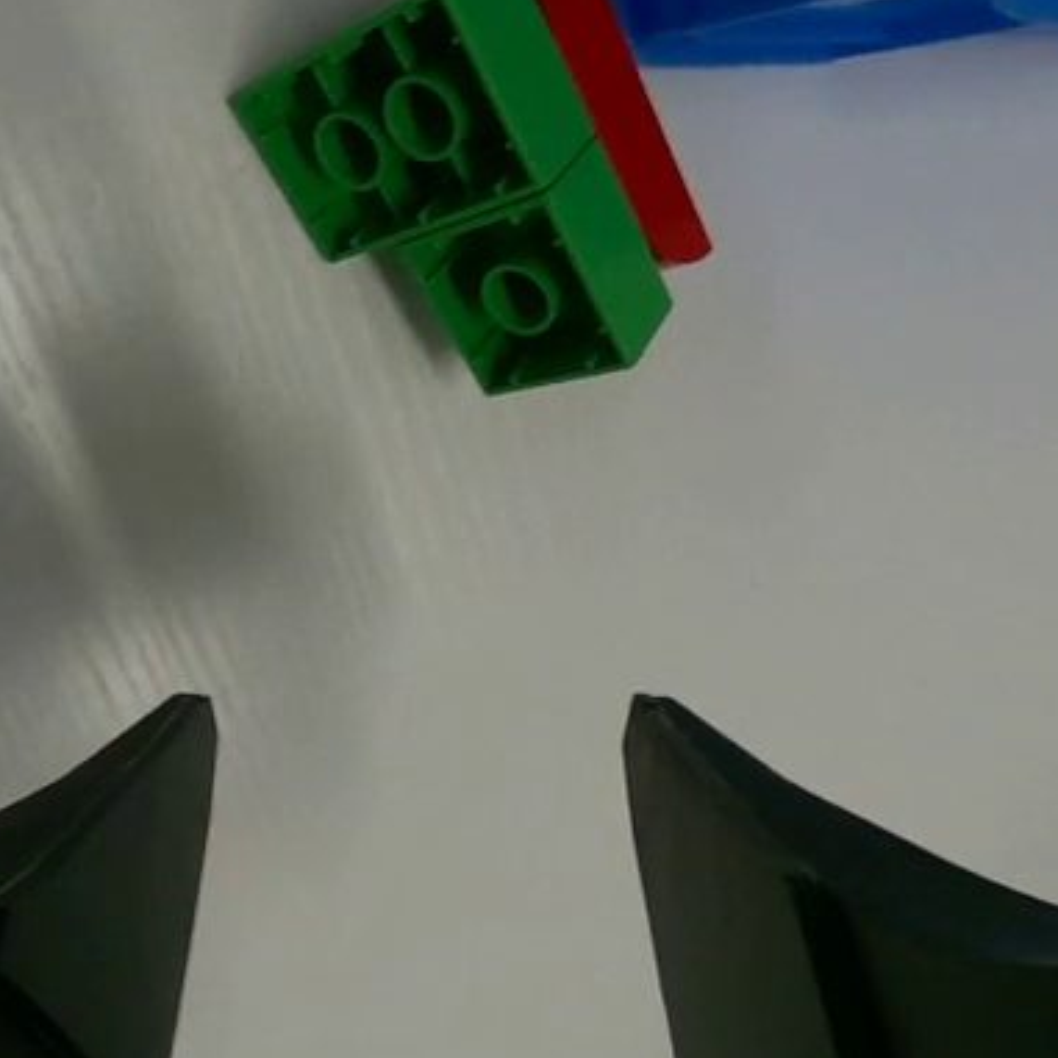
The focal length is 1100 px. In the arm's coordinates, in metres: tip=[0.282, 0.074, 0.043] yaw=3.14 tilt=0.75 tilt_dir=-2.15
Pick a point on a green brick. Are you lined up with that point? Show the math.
Green brick: at (431, 115)
Going straight down, the gripper lands at: (266, 620)
Error right in the image ≈ 0.021 m
Error up in the image ≈ 0.085 m
Image right, in the arm's axes = (cos(yaw), sin(yaw)) = (cos(3.14), sin(3.14)) = (-1.000, 0.002)
Image up, in the arm's axes = (-sin(yaw), cos(yaw)) = (-0.002, -1.000)
Move = error right * image right + error up * image up = 0.021 * (-1.000, 0.002) + 0.085 * (-0.002, -1.000) = (-0.021, -0.085) m
New position = tip + move = (0.282, 0.074) + (-0.021, -0.085) = (0.261, -0.011) m
Distance to move = sqrt((-0.021)^2 + (-0.085)^2) = 0.088 m
Lined up (within 0.02 m)? 0.088 >= 0.02, so no
